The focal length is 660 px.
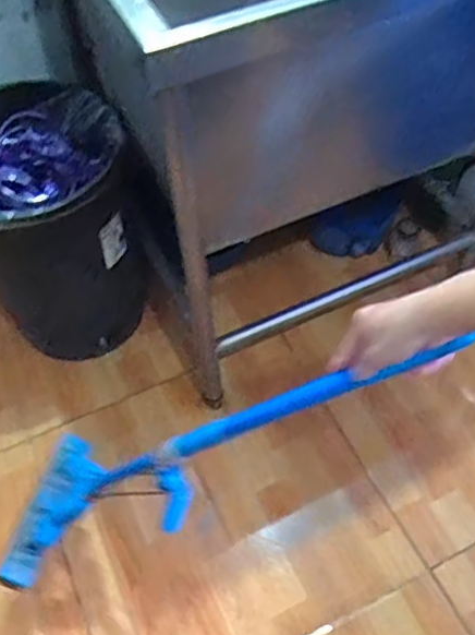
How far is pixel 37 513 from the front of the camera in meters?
1.214

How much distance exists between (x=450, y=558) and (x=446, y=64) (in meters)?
0.942

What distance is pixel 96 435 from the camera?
151.1 cm

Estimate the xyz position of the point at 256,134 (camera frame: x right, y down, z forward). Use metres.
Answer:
(0.032, -0.297, 1.069)

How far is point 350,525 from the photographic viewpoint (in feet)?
4.371

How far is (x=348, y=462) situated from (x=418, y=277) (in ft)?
1.602

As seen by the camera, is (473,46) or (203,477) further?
(203,477)

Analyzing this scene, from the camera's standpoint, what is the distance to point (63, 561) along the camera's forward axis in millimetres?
1312

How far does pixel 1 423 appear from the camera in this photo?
1.537 metres

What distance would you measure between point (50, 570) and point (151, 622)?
0.225 m

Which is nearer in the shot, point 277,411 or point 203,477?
point 277,411

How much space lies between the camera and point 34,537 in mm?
1161

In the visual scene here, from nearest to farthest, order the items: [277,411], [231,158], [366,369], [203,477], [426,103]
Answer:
[366,369], [277,411], [231,158], [426,103], [203,477]

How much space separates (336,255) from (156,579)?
3.150 ft

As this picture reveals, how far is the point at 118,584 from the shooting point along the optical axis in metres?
1.296

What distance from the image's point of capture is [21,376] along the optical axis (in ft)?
5.296

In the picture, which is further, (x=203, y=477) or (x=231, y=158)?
(x=203, y=477)

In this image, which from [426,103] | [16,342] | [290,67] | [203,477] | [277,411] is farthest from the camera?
[16,342]

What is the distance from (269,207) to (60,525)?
0.667 meters

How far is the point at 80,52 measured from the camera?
4.781 ft

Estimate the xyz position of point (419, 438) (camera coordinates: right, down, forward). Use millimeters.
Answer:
(424, 279, 1506)

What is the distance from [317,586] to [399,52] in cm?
98.6

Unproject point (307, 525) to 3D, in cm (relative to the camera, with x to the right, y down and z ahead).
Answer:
(15.2, 44.6, 140.7)
